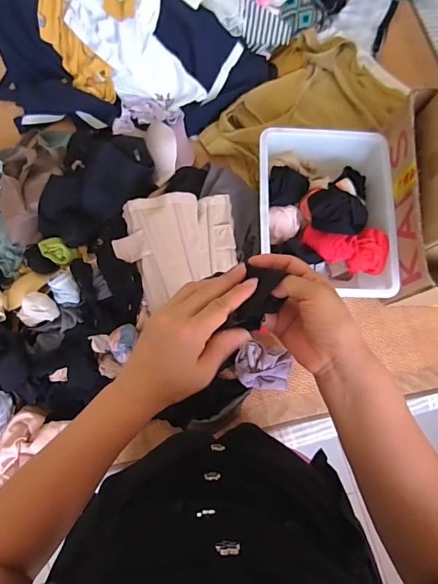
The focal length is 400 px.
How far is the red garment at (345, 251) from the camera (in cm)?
83.4
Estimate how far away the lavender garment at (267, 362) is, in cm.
85.5
